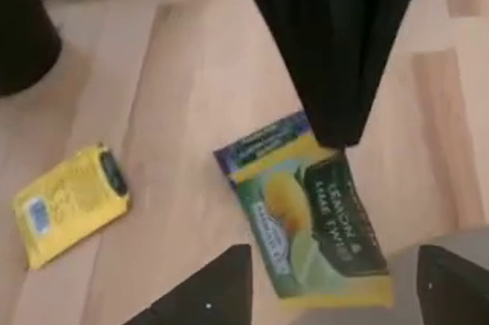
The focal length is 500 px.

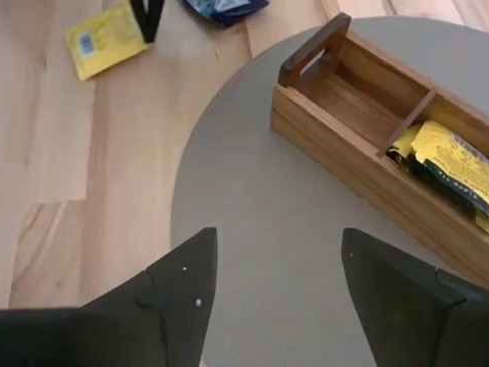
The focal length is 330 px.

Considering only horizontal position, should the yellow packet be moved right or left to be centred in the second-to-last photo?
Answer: right
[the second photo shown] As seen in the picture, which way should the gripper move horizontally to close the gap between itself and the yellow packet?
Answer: right
